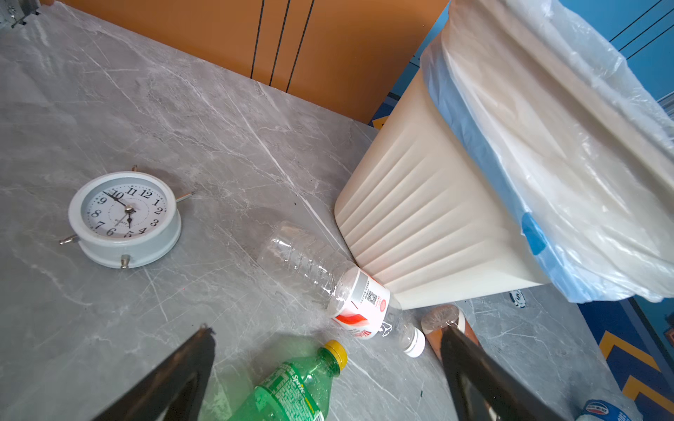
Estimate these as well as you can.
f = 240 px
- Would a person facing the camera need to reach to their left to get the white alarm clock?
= no
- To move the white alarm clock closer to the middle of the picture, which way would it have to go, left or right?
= right
